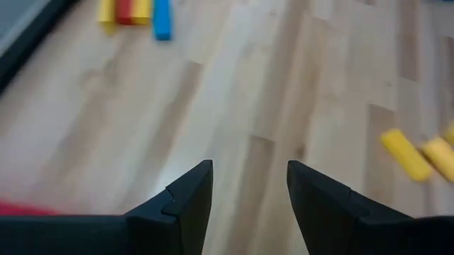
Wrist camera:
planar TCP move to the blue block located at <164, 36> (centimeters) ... 10.7 left, 7.0 up
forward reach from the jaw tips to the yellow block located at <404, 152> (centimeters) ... 19.7
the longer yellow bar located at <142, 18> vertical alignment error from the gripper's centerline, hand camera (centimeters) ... 9.5 up
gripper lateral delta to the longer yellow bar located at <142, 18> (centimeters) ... 14.1 left
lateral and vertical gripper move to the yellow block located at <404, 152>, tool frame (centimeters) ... 23.8 right, 8.6 down
